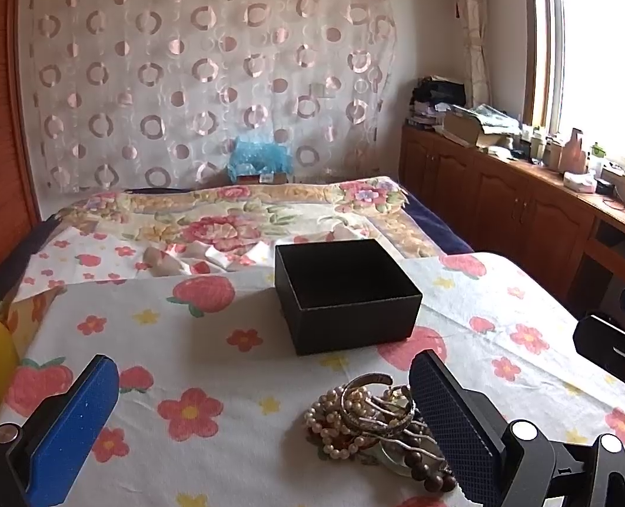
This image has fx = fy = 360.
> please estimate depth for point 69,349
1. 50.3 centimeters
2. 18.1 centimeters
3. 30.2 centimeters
3
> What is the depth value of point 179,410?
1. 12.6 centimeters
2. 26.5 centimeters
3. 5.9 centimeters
2
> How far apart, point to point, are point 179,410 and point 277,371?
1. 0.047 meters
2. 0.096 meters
2
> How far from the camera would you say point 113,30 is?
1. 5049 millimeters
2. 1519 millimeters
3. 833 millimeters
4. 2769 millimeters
2
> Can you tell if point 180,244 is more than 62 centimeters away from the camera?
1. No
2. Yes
2
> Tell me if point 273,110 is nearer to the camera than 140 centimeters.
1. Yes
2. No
2
